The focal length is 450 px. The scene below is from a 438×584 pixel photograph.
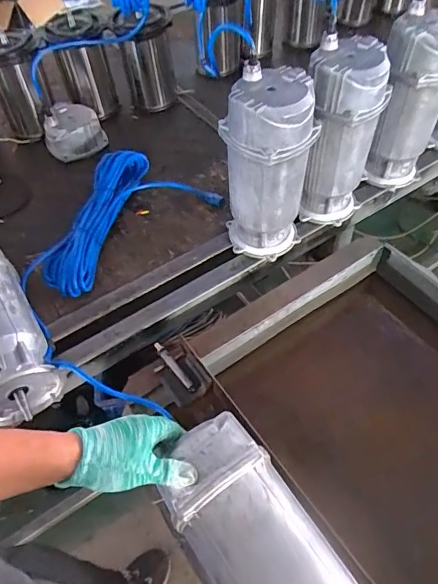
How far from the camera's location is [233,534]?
0.452 m

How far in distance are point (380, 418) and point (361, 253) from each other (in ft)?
0.982

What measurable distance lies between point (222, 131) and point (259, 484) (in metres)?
0.496

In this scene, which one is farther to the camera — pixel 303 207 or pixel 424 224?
pixel 424 224

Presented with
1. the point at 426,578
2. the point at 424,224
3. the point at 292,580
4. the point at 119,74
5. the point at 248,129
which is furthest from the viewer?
the point at 424,224

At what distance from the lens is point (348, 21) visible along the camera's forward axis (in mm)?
1411

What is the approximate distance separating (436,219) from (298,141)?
160.0cm

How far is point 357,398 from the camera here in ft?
2.609

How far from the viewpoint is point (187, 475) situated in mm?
477

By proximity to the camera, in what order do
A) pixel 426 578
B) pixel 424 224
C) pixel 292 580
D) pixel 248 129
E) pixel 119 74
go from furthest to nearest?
pixel 424 224
pixel 119 74
pixel 426 578
pixel 248 129
pixel 292 580

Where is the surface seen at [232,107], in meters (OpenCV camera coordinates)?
(0.020, -0.262, 0.632)

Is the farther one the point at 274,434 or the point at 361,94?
the point at 274,434

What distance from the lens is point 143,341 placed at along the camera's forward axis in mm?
769

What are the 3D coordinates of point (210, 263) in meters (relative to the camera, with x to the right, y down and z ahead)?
(-0.016, -0.052, 0.831)

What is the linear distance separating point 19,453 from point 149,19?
0.938 m

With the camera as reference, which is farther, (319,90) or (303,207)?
(303,207)

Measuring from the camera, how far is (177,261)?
83.2 centimetres

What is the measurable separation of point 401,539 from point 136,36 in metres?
1.109

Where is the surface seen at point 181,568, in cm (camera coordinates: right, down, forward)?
(-10.7, 78.6, 126.5)

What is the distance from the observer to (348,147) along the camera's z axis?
28.66 inches

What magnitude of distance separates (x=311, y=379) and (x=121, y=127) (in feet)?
2.505

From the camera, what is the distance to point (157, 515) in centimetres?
130.7

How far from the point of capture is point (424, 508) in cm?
73.2
